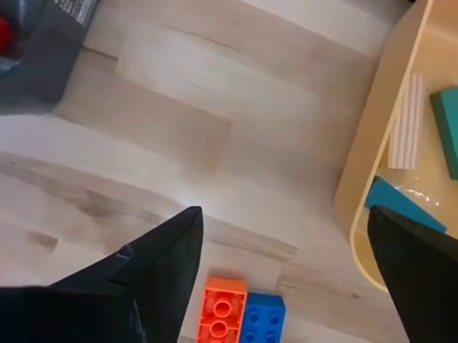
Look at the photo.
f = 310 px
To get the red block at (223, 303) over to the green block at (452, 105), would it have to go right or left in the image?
right
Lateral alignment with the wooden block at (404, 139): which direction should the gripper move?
right
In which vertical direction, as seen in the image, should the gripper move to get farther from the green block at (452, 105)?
down
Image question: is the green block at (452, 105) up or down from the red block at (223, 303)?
up
